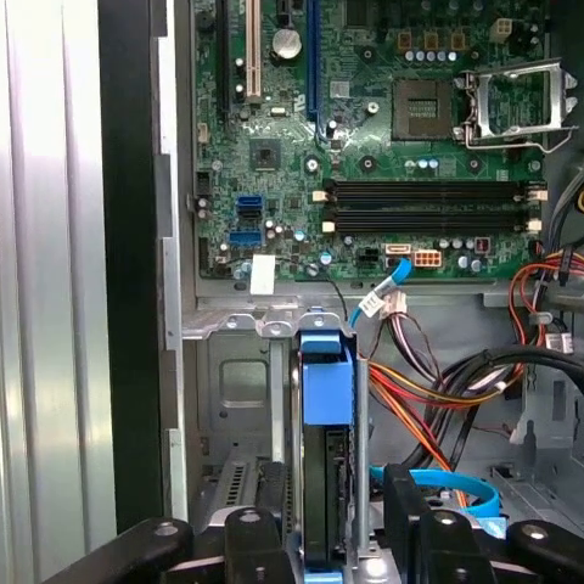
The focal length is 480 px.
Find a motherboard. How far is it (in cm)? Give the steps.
Pixel: (341, 164)
Edge pixels: (196, 139), (528, 139)
Size in the image = 528 - 196 = 332 px
Real size ≈ 23.0 cm
Depth = focal length · real size / size in the image = 480 · 23.0 / 332 = 33.3 cm
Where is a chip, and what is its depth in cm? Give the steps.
Pixel: (421, 102)
Edge pixels: (422, 80), (422, 140)
Size in the image = 140 - 80 = 60 px
Real size ≈ 4.2 cm
Depth = focal length · real size / size in the image = 480 · 4.2 / 60 = 33.6 cm
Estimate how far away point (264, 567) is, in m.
0.089
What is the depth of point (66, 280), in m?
0.358
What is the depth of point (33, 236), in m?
0.355
